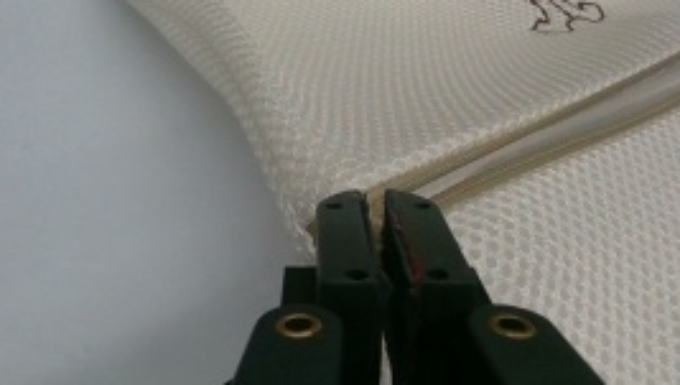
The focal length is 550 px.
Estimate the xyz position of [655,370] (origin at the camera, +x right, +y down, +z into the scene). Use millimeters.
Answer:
(89, 51, 158)

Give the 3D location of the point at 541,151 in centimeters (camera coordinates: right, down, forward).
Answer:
(7.0, -1.4, 19.7)

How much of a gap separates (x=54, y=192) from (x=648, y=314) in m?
0.20

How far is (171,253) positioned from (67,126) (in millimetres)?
73

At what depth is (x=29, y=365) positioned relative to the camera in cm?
16.3

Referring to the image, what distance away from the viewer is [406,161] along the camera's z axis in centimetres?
17.1

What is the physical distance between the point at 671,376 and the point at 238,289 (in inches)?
5.30

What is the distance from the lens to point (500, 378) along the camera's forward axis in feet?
0.21

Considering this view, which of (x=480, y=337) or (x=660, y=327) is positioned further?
(x=660, y=327)

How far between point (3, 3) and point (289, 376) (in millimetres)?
263

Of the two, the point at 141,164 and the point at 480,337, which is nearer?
the point at 480,337

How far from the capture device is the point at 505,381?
0.206ft

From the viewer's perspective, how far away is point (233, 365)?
17.5 centimetres

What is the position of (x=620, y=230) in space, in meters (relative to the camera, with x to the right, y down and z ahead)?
(0.092, 0.013, 0.185)

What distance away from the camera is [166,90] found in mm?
238

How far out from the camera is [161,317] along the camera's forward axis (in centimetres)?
18.0

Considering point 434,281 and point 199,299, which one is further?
point 199,299

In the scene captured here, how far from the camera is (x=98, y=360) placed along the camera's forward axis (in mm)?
168

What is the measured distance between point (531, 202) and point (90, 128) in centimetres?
16.9

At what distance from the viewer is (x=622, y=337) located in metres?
0.17

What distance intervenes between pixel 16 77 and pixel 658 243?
9.96 inches
